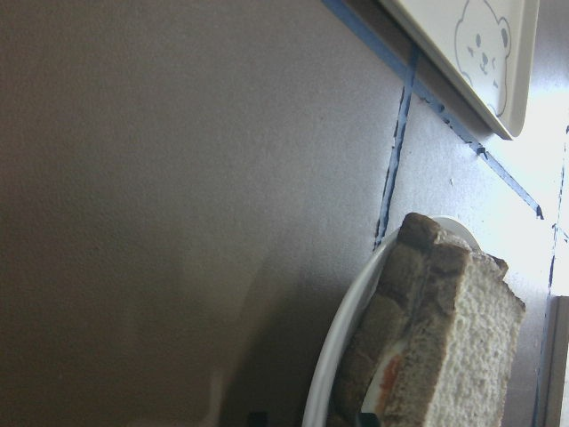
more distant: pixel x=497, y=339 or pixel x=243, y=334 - Pixel x=497, y=339.
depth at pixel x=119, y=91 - 13.4 centimeters.
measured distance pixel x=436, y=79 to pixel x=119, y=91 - 22.3 centimeters.
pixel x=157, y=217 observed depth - 14.4 centimeters.
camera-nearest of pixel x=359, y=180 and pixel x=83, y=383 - Pixel x=83, y=383.
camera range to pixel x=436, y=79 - 28.3 centimeters.
